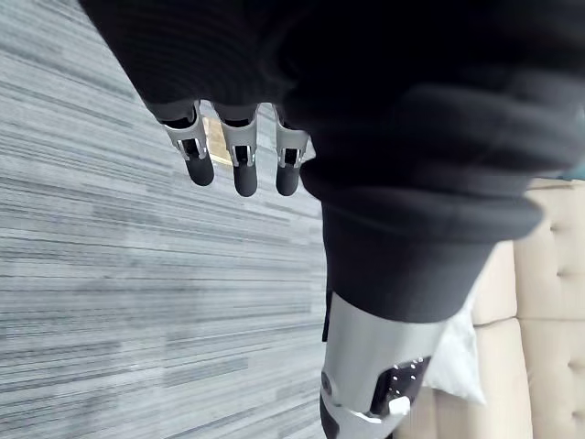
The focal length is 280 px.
Distance, the point at x=228, y=329 to the point at x=330, y=342? (in inches)
=> 24.6 inches
camera to the point at x=330, y=342 distance pls
(in inches)
=> 2.7 inches
Along the viewing direction, how far away is the point at x=195, y=290? (in inches)
=> 23.3 inches
